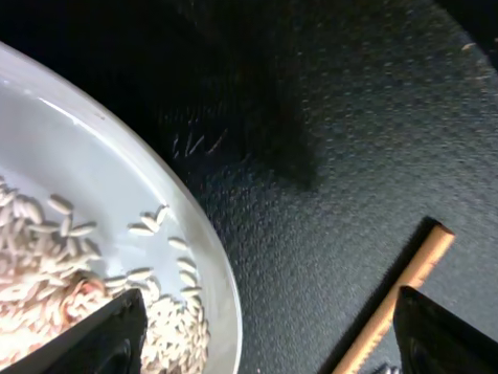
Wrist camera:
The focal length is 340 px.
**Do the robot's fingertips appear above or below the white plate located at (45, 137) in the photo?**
Below.

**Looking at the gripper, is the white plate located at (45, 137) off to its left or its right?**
Left.

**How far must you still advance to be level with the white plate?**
~14 mm.

